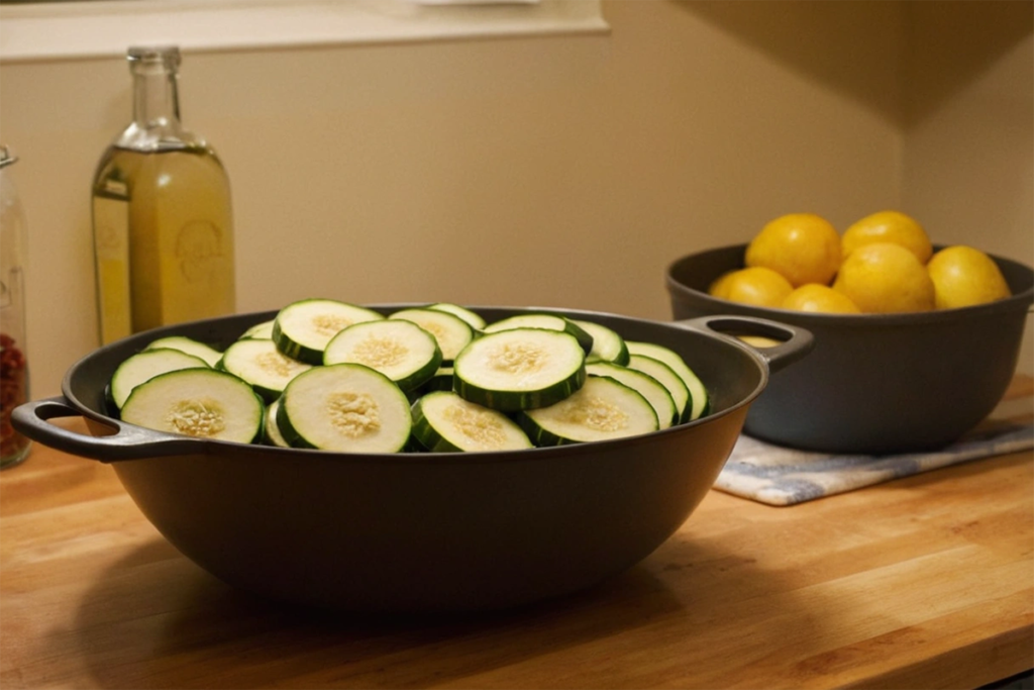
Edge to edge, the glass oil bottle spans 9.4cm.
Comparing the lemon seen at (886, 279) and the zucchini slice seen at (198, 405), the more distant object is the lemon.
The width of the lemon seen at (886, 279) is 6.3cm.
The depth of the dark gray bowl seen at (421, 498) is 92.8cm.
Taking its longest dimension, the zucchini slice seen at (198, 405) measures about 7.1cm.
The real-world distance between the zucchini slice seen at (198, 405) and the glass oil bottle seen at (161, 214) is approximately 34.1cm.
